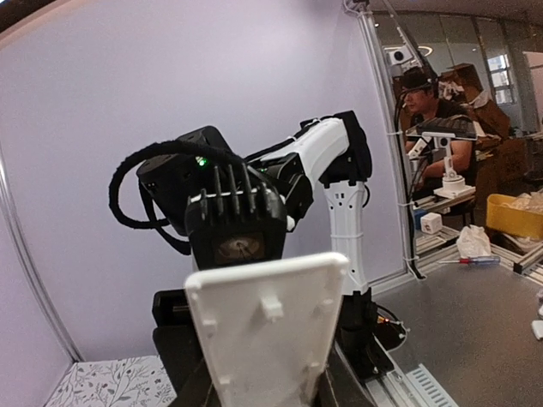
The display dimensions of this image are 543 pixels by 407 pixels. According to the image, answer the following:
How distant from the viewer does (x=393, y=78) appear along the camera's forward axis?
0.632 metres

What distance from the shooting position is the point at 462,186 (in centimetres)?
112.8

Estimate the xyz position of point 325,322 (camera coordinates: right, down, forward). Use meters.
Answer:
(0.013, 0.029, 0.066)

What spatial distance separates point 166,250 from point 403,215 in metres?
0.598

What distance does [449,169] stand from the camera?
3.909 feet

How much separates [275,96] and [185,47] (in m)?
0.239

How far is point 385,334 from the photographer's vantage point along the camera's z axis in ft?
1.758

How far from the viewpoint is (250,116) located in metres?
0.629

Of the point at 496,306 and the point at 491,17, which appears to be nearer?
the point at 496,306

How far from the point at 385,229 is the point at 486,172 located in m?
3.306

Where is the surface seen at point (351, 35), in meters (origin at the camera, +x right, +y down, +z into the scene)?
(0.196, -0.411, 0.619)

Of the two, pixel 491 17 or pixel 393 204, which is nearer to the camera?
pixel 393 204

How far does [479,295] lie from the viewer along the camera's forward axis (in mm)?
537

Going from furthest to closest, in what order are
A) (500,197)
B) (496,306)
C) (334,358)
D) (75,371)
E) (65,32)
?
(500,197), (75,371), (65,32), (496,306), (334,358)

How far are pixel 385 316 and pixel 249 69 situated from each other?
0.631 meters

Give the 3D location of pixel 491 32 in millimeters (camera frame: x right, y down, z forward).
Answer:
(3603, -2777, 3254)

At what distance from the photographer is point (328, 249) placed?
0.704 meters

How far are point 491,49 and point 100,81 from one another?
17.206 feet

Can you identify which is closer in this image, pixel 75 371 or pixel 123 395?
pixel 123 395

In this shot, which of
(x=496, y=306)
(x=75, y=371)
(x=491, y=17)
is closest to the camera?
(x=496, y=306)

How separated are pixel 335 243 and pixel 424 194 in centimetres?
100.9

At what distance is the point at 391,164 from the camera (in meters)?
0.689

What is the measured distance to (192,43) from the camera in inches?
22.93
